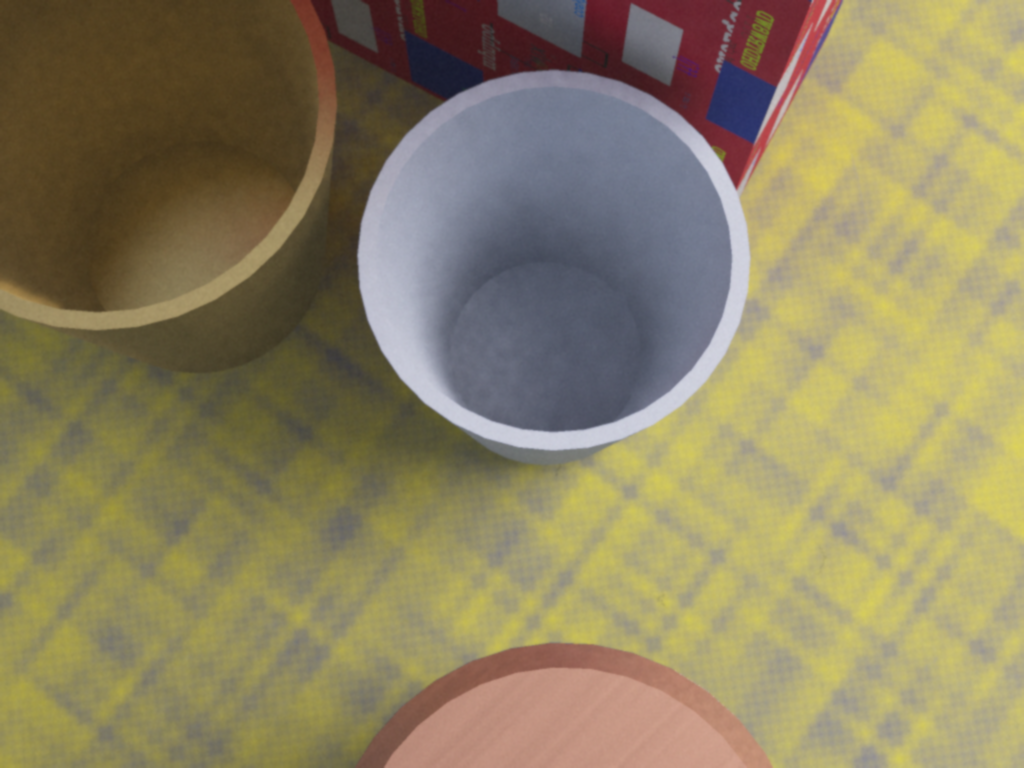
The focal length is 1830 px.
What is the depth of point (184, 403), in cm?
40.2
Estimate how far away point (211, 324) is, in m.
0.331
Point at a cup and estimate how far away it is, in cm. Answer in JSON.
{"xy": [553, 263], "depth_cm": 40.4}
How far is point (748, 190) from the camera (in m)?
0.411
